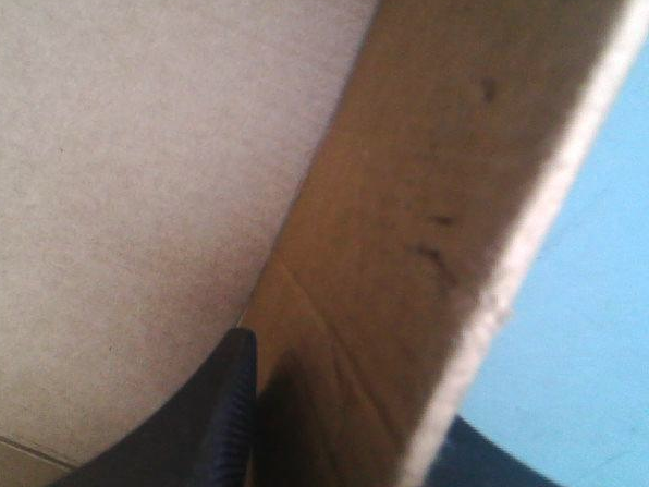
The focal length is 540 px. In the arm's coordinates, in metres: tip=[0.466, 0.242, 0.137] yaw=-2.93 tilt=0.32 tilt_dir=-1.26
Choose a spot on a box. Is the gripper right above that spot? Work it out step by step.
Box: pixel (344, 384)
Going straight down, the gripper lands at: (305, 367)
Error right in the picture ~ 0.007 m
Error up in the picture ~ 0.009 m (as if seen from straight overhead; perspective puts the point's pixel below the landing spot)
Picture right, in the arm's axes = (cos(yaw), sin(yaw)) = (cos(-2.93), sin(-2.93)) = (-0.978, -0.210)
Picture up, in the arm's axes = (-sin(yaw), cos(yaw)) = (0.210, -0.978)
Move = error right * picture right + error up * picture up = 0.007 * (-0.978, -0.210) + 0.009 * (0.210, -0.978) = (-0.005, -0.010) m
New position = tip + move = (0.466, 0.242) + (-0.005, -0.010) = (0.461, 0.232) m
Distance to move = sqrt((-0.005)**2 + (-0.010)**2) = 0.011 m
Lined up (within 0.02 m)? 0.011 < 0.02, so yes
